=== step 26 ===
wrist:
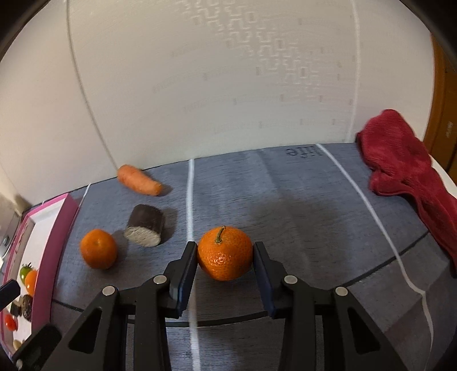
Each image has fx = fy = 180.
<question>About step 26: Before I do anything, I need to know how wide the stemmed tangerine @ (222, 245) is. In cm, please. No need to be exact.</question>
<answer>Approx. 4 centimeters.</answer>
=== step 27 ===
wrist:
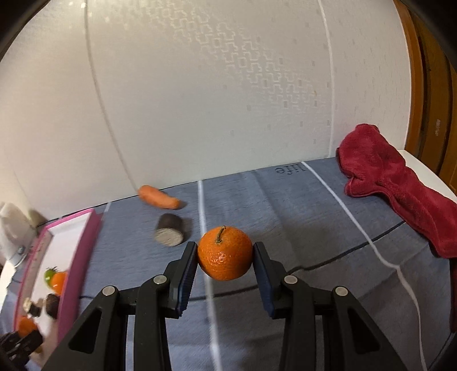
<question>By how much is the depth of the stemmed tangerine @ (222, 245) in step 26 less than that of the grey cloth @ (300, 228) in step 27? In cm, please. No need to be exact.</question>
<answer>9 centimeters.</answer>
